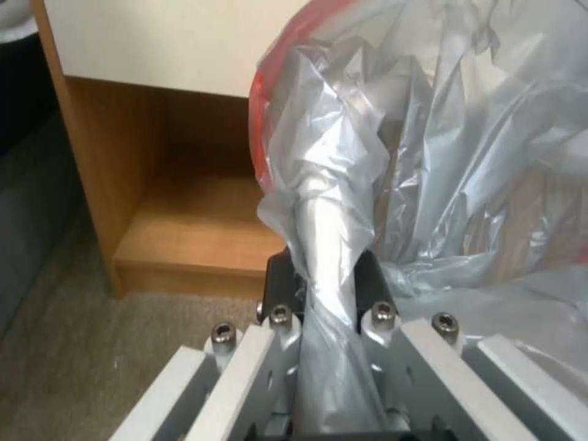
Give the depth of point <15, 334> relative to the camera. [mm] 428
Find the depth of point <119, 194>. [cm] 46.6
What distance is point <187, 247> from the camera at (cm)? 49.4
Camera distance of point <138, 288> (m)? 0.494
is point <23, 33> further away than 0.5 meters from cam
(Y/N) N.
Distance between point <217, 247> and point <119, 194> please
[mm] 162
